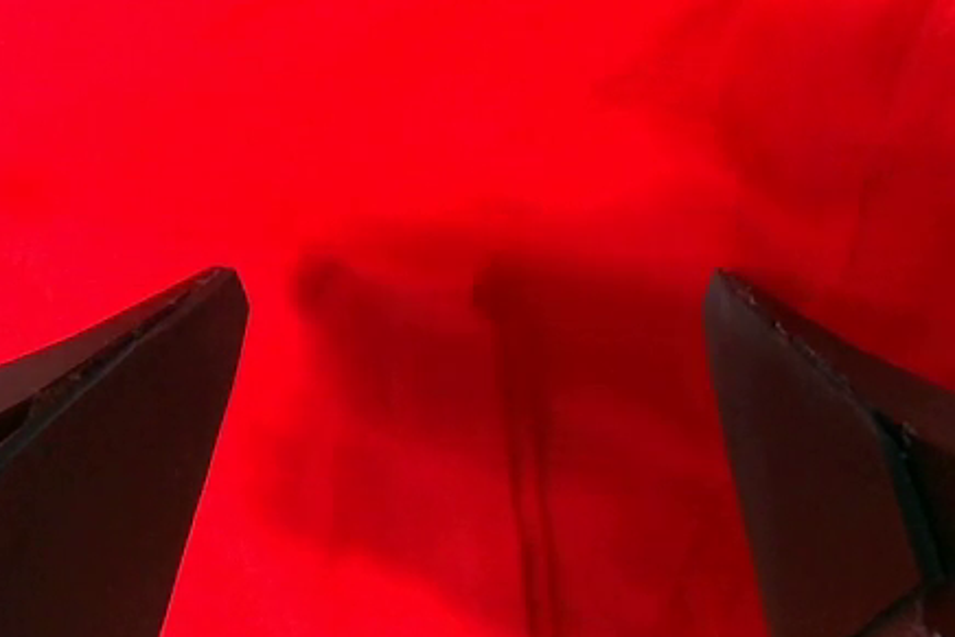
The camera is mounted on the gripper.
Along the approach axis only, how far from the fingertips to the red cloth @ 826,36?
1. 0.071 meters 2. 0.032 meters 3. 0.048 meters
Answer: 2. 0.032 meters
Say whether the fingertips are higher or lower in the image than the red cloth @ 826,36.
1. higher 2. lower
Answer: 2. lower
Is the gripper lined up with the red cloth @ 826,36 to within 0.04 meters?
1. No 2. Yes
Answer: 1. No
